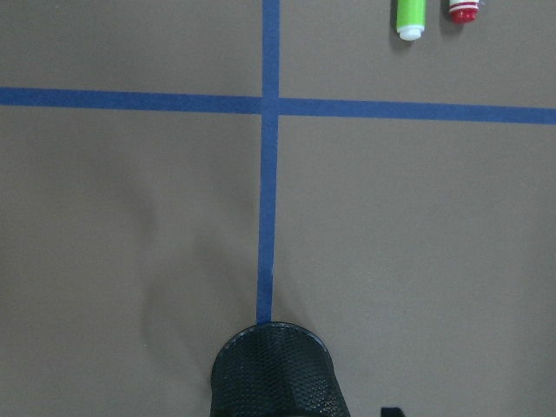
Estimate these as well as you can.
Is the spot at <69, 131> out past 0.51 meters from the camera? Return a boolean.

False

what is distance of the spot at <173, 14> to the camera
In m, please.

About 0.227 meters.

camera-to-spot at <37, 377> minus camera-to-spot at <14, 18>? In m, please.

About 0.039 meters.

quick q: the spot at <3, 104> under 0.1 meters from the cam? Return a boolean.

False

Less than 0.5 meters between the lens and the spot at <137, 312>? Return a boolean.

True

